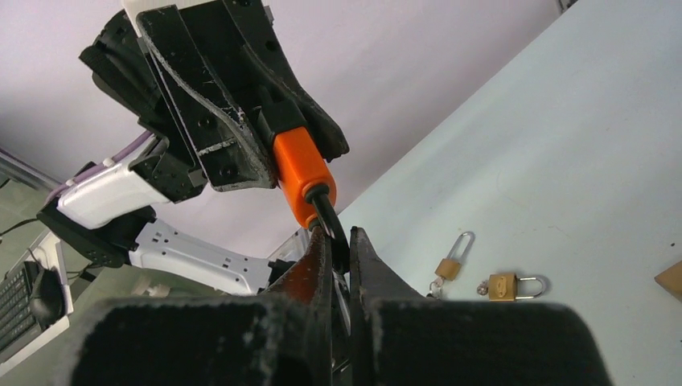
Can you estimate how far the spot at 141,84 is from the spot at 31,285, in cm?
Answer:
about 64.6 centimetres
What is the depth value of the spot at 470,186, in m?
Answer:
about 0.578 metres
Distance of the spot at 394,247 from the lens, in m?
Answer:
about 0.614 metres
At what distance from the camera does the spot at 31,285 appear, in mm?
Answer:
about 650 millimetres
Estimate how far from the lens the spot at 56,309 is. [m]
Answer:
about 0.602 metres
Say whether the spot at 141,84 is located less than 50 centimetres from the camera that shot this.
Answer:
yes
